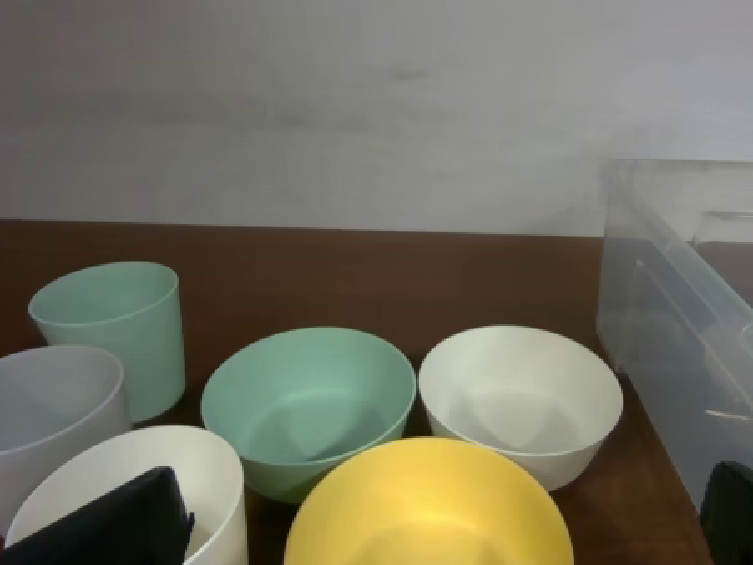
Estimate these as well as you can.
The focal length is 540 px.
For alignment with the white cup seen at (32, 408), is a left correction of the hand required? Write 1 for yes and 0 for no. 1
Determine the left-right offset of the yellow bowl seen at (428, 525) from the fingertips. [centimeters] Left: 1.1 centimeters.
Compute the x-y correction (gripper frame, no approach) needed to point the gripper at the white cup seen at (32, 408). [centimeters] Left: 21.4 centimeters, down: 9.7 centimeters.
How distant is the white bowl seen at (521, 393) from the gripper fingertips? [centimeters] 29.0 centimeters.
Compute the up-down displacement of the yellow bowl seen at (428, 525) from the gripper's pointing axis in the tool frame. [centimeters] Down: 15.7 centimeters.
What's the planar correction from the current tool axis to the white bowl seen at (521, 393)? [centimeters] Right: 5.0 centimeters, down: 15.1 centimeters.
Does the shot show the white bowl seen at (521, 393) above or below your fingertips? Above.
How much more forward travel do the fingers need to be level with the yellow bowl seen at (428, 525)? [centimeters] 13.2 centimeters.
